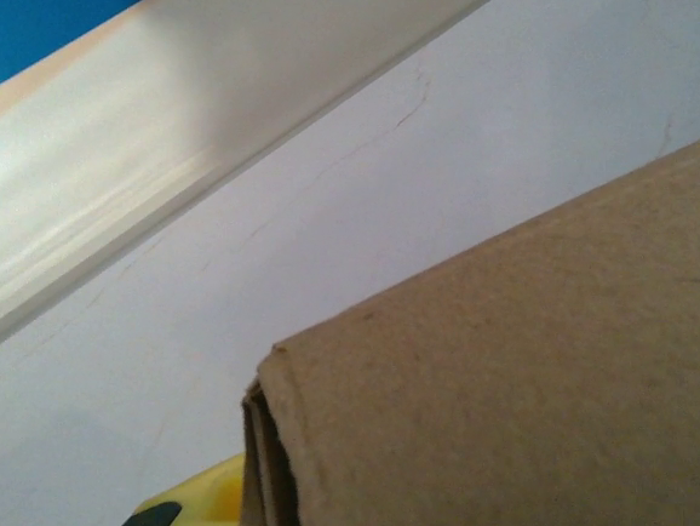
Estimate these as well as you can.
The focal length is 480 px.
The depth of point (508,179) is 29.3 centimetres.
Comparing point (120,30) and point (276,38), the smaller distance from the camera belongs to point (120,30).
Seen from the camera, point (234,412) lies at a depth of 25.3 centimetres.
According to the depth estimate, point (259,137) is 42.1 centimetres from the camera.
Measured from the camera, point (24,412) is 30.1 centimetres away.
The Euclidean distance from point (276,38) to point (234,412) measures 29.0 centimetres.
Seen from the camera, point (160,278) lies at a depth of 33.9 centimetres.
